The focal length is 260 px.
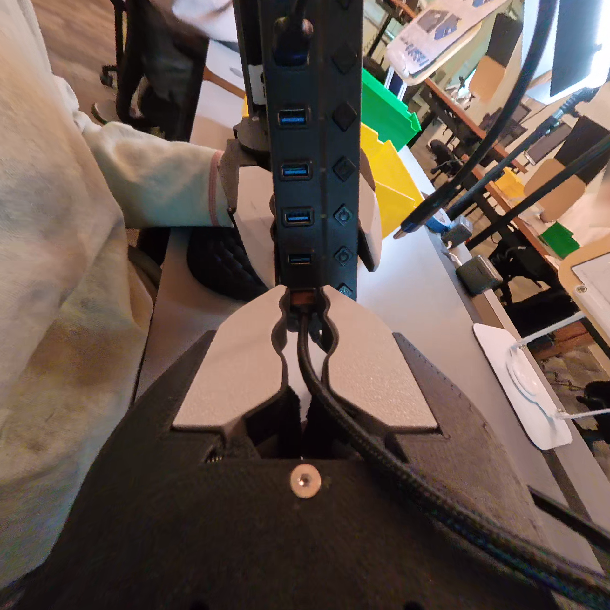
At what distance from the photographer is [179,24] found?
1.996 ft

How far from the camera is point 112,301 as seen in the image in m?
0.177

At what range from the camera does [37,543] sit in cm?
14.3

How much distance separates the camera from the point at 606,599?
0.040 m

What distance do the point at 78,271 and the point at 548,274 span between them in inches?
83.20

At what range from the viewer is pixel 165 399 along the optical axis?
70mm

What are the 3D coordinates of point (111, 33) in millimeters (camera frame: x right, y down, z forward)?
(-1304, -1828, 1721)

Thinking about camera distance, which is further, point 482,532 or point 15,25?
point 15,25

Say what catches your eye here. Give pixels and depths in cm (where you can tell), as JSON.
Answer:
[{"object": "long black USB hub", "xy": [316, 165], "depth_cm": 12.4}, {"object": "white table", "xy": [412, 313], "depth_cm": 43.0}, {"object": "loose USB plug", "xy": [412, 224], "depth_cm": 13.8}, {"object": "blue tape roll", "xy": [435, 221]}]

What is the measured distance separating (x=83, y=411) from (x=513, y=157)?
108.4 cm

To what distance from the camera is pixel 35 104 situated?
123 mm

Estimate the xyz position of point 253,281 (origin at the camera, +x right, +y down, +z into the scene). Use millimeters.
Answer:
(-55, -25, 271)

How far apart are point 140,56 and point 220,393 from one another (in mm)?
1063

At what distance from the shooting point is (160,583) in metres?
0.038

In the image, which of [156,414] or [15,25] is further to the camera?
[15,25]

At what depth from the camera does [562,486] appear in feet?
1.265

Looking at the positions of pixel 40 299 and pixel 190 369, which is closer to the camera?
pixel 190 369

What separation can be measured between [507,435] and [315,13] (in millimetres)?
516
